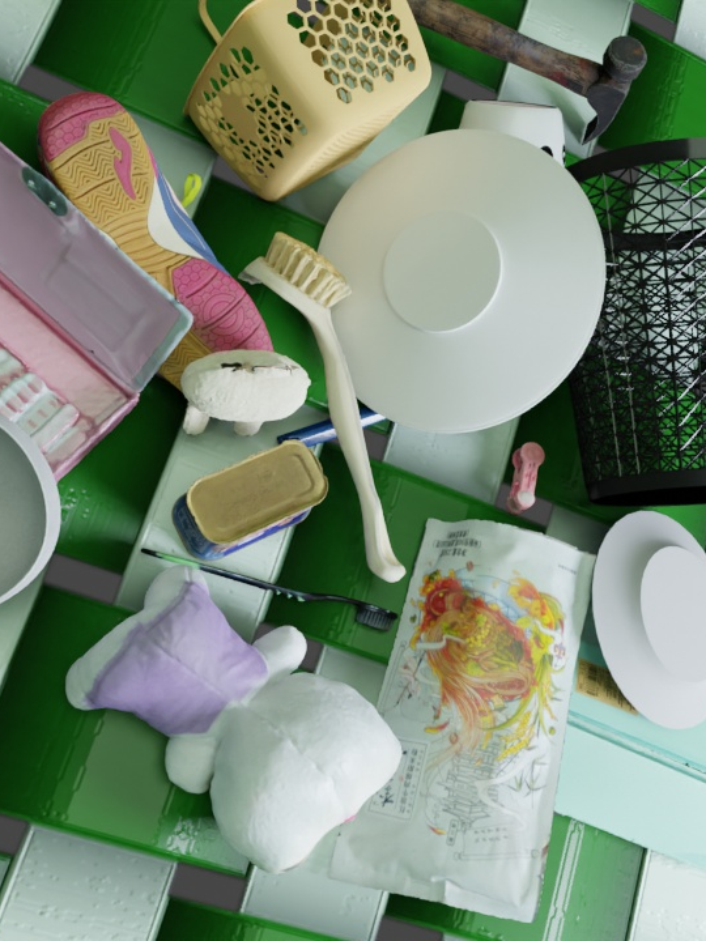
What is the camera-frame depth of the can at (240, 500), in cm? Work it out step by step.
Opposite edges: (178, 534), (322, 468)
True span across the line of sight ≈ 11.0 cm
Apparent span = √((322 - 178)² + (534 - 468)²) = 158 px
Focal length ≈ 1200 px
Distance = focal length · true span / apparent span = 1200 · 11.0 / 158 = 83.5 cm
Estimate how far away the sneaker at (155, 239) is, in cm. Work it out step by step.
Opposite edges: (69, 95), (215, 352)
True span across the line of sight ≈ 21.0 cm
Apparent span = √((215 - 69)² + (352 - 95)²) = 296 px
Distance = focal length · true span / apparent span = 1200 · 21.0 / 296 = 85.1 cm
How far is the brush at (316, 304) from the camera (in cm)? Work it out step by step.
Opposite edges: (265, 255), (404, 574)
True span across the line of sight ≈ 25.2 cm
Apparent span = √((404 - 265)² + (574 - 255)²) = 348 px
Distance = focal length · true span / apparent span = 1200 · 25.2 / 348 = 86.9 cm
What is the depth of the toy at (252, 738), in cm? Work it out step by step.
Opposite edges: (128, 617), (354, 816)
True span across the line of sight ≈ 19.9 cm
Apparent span = √((354 - 128)² + (816 - 617)²) = 301 px
Distance = focal length · true span / apparent span = 1200 · 19.9 / 301 = 79.3 cm
